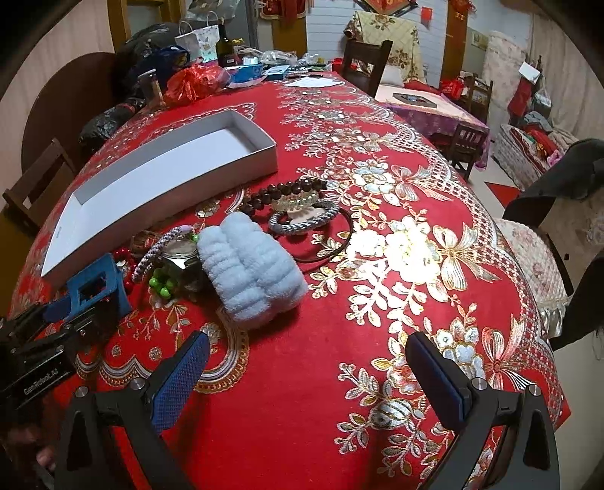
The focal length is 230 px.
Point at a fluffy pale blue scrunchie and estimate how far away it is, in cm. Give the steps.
Pixel: (259, 281)
Edges: (214, 287), (283, 248)
Size in pixels = √((283 - 214)² + (287 - 248)²) = 79 px
True size ≈ 4.8 cm
Distance = focal length · true size / size in pixels = 230 · 4.8 / 79 = 14.0 cm
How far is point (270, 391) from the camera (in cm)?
12.6
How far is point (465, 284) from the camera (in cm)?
15.9
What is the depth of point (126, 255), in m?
0.188
